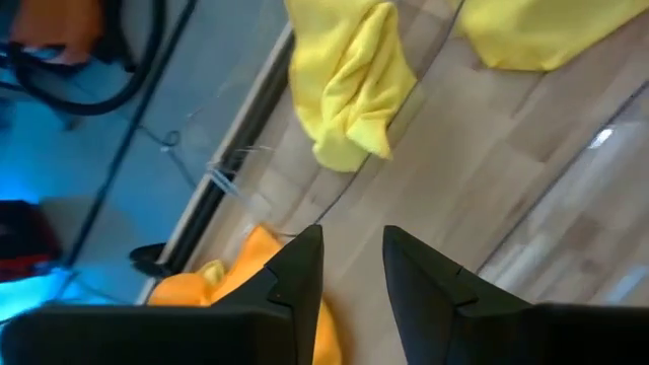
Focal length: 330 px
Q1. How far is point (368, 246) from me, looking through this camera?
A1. Approximately 35.0 cm

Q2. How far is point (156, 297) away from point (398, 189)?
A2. Approximately 31.0 cm

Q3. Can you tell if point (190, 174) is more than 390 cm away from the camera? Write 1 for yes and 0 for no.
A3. 0

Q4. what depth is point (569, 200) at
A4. Approximately 27.9 cm

